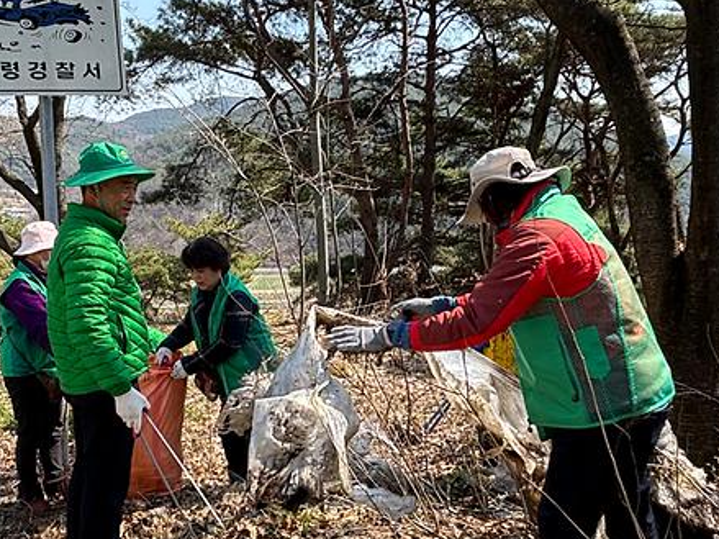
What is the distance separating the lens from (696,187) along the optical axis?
12.0 feet

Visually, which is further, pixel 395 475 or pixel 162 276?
pixel 162 276

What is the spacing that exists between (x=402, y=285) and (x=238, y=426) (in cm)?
282

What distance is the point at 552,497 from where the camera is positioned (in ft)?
7.85

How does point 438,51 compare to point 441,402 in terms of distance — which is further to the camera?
point 438,51

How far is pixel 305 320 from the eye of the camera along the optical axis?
3342 millimetres

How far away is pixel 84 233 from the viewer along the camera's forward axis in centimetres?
272

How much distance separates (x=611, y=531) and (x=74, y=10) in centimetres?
363

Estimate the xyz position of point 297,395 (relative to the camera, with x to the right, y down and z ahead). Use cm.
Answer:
(-26, 53, 303)

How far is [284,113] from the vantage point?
646 cm

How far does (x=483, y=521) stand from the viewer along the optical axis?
11.1 feet

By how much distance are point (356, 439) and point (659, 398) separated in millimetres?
1281

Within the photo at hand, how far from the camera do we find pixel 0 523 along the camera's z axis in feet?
12.8

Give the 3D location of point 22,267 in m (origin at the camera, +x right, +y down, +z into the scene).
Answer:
(-1.78, -0.01, 3.80)

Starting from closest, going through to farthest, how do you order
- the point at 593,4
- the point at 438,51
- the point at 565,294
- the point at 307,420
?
the point at 565,294 → the point at 307,420 → the point at 593,4 → the point at 438,51

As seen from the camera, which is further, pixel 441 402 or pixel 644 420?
pixel 441 402

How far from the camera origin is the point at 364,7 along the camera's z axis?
11.8 metres

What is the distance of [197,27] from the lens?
11.8 meters

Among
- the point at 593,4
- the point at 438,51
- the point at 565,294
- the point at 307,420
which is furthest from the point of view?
the point at 438,51

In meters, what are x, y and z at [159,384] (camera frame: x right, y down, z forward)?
(-1.05, 0.60, 3.77)

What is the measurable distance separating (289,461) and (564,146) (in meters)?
12.1

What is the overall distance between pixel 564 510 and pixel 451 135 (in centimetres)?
1153

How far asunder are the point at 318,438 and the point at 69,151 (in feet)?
28.0
